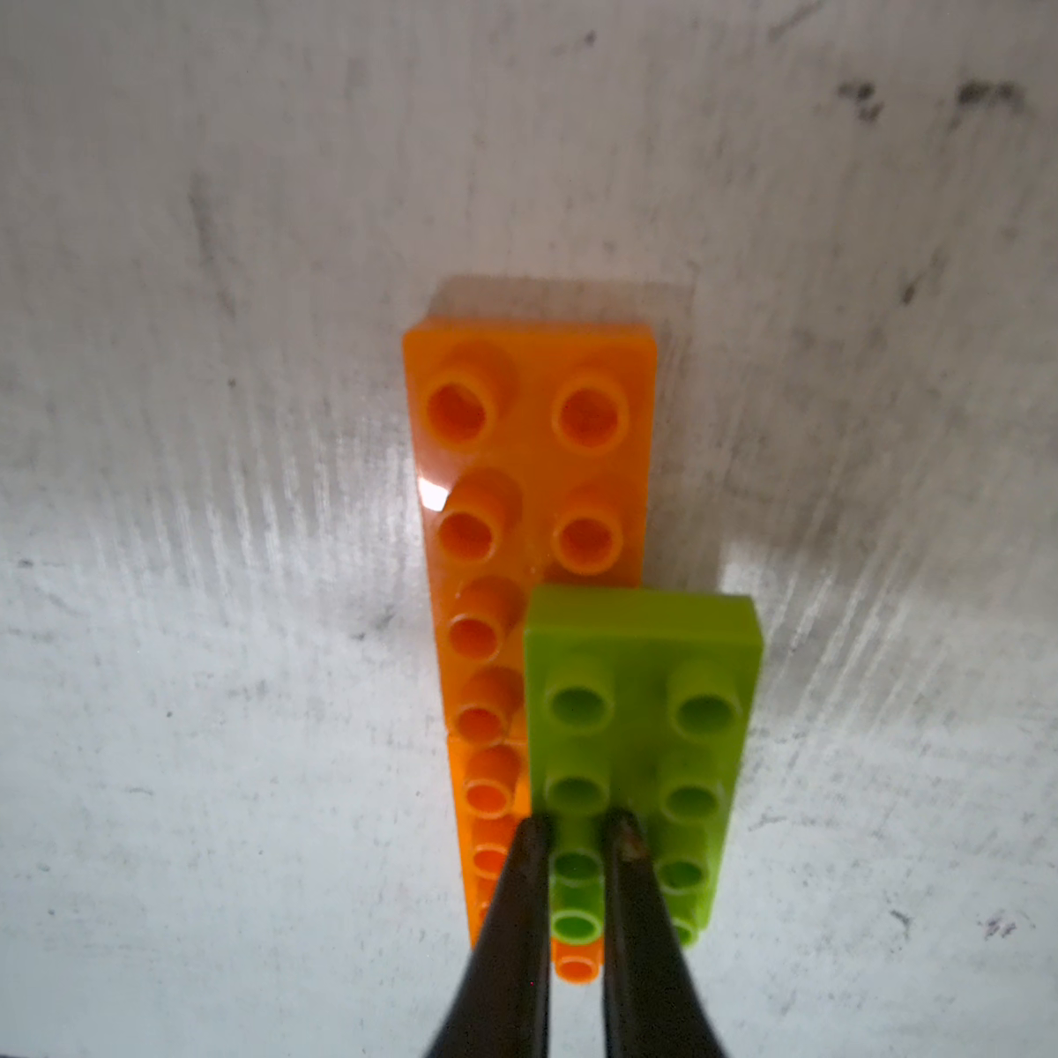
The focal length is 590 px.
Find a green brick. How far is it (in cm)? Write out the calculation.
Pixel: (644, 697)
Edges: (529, 764), (739, 772)
Size in pixels = sqrt((739 - 529)^2 + (772 - 764)^2) = 210 px
Real size: about 3.1 cm
Distance = focal length * real size / size in pixels = 590 * 3.1 / 210 = 8.7 cm
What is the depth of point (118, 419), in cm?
9.1
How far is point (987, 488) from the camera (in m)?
0.093
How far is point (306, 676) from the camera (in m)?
0.112
